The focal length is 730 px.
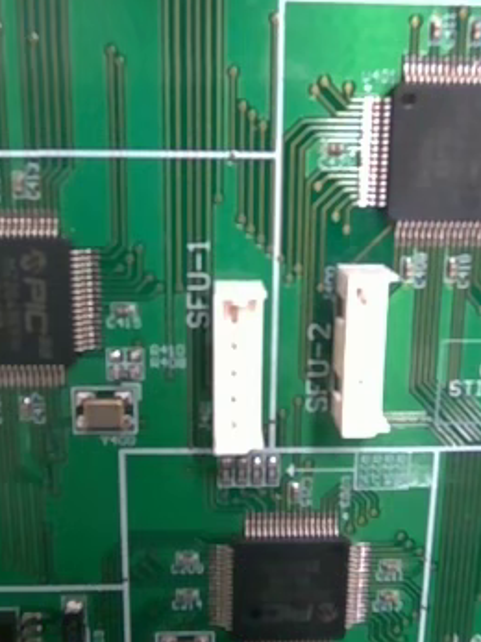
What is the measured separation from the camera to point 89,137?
0.173ft

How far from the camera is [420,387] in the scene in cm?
5.8

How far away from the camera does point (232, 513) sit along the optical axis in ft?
0.197

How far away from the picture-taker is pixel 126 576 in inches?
2.39

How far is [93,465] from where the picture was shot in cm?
5.8

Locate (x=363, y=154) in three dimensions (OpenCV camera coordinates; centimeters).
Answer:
(0.9, -1.2, 5.4)

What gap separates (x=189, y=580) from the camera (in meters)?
0.061

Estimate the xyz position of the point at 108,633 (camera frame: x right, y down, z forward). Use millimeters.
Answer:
(-11, 27, 62)

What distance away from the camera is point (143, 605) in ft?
0.202

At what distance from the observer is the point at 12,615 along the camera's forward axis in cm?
6.1

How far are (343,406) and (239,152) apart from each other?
0.067 feet

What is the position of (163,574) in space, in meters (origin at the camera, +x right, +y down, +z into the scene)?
(-0.006, 0.021, 0.061)

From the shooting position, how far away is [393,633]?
2.50 inches
